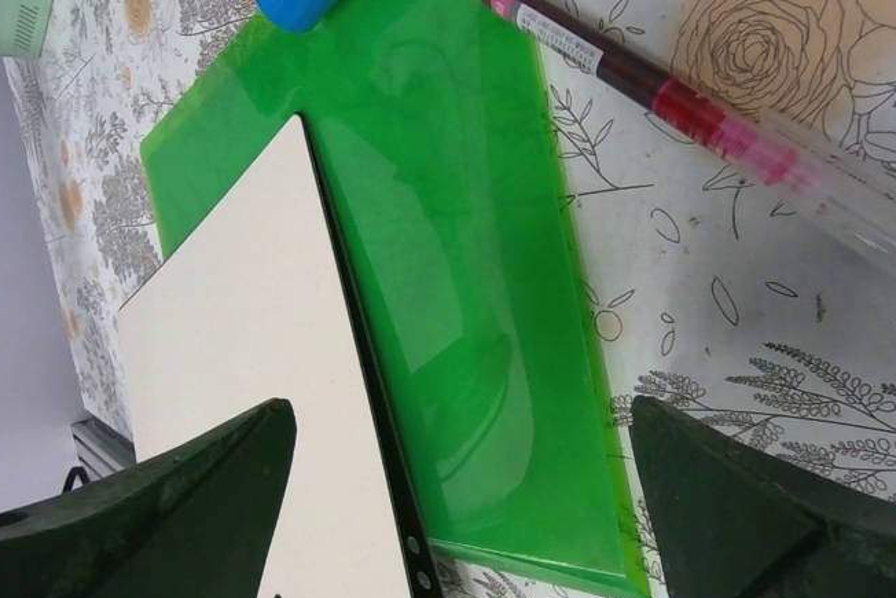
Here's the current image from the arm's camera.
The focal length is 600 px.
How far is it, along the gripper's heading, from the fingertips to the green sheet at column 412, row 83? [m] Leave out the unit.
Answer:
0.119
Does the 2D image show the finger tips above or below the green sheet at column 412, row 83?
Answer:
below
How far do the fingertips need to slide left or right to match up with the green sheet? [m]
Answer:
left 0.017
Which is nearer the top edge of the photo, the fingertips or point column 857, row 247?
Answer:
point column 857, row 247
